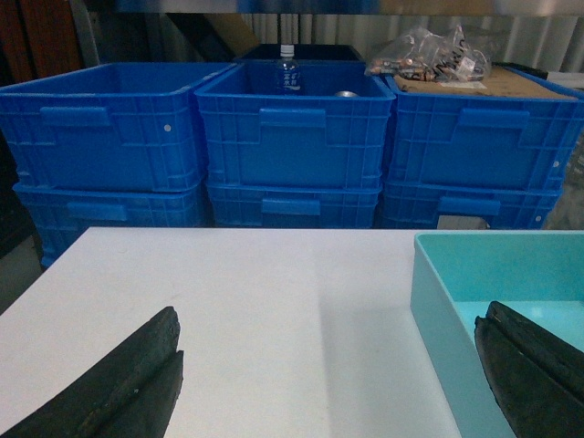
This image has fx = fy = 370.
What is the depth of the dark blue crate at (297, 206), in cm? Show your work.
True size ≈ 29.4 cm
Edge pixels: (212, 204), (374, 209)
Size in pixels = √((374 - 212)² + (209 - 204)²) = 162 px
Depth = focal length × true size / size in pixels = 370 × 29.4 / 162 = 67.1 cm
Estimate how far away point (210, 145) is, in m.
0.620
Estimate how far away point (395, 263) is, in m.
0.546
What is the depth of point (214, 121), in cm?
59.6
